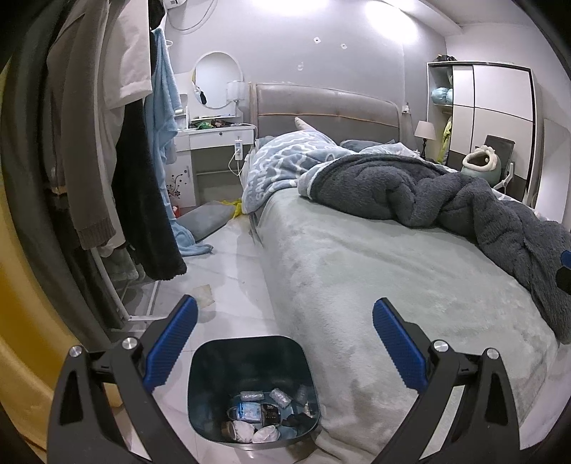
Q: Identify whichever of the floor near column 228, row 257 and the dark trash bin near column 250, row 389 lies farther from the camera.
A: Farther: the floor
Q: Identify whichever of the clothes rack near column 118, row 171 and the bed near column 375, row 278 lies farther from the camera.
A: Farther: the clothes rack
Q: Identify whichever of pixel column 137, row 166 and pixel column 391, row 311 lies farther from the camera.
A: Farther: pixel column 137, row 166
